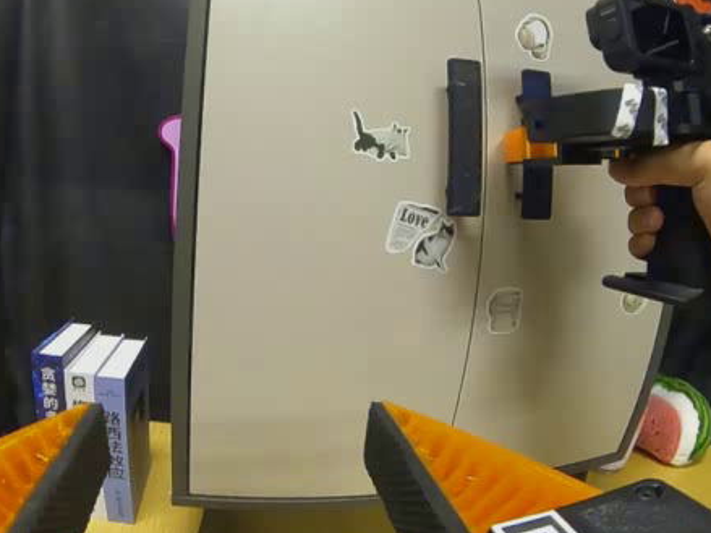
camera-to-books at <127, 420> distance	511 millimeters
estimated depth of pixel <297, 44>	386 millimeters
closer: pixel <188, 391> or pixel <130, 298>	pixel <188, 391>
pixel <292, 344> distance from viewpoint	442 millimeters
distance from camera to pixel <442, 227>	446 millimeters
straight-line distance pixel <297, 44> to the books at <127, 420>	469 millimeters
pixel <361, 170> depth value	420 millimeters
